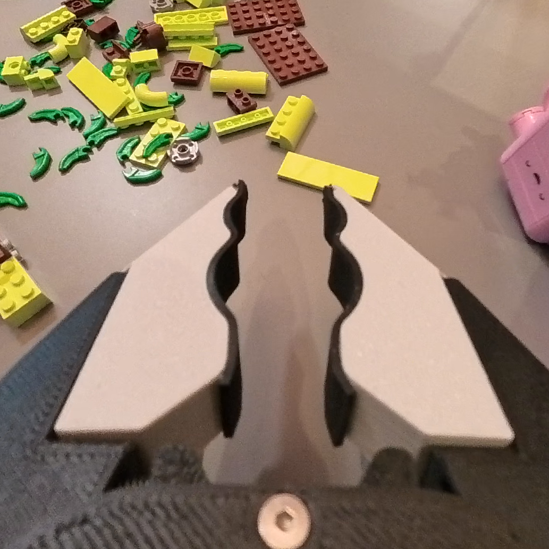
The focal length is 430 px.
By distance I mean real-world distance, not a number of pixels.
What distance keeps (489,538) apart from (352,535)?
15 millimetres

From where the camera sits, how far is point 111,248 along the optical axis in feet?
0.647

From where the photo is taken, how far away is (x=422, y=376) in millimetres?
73

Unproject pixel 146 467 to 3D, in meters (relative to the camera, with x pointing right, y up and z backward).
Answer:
(-0.019, -0.028, -0.069)

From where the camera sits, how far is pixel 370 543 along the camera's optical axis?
5.2cm

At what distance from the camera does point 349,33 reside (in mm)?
261

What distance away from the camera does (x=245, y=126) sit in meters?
0.222

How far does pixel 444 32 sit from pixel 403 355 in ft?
0.870

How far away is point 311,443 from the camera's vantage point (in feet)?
0.526

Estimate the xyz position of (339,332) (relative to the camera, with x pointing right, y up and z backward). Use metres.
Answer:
(0.013, -0.010, -0.082)

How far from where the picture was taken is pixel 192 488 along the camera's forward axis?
2.26 inches

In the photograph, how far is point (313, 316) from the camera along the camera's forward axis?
7.10 inches

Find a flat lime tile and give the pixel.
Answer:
(326, 177)
